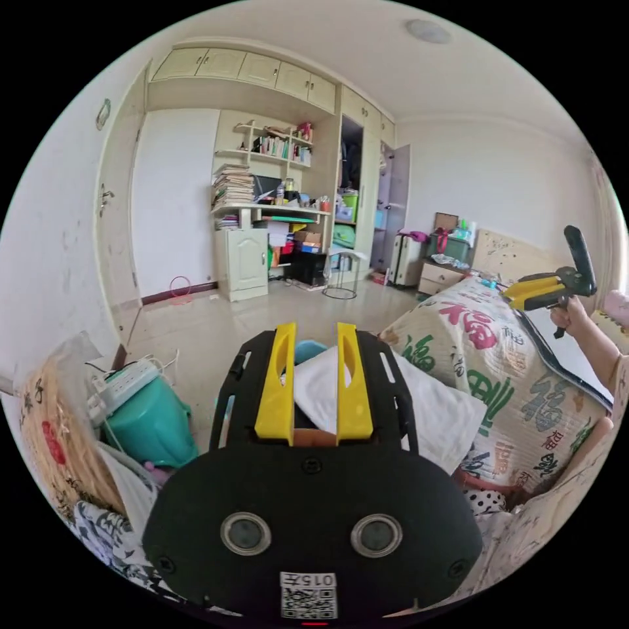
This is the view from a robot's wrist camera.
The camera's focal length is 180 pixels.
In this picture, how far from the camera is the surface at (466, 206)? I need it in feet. Approximately 7.6 ft.
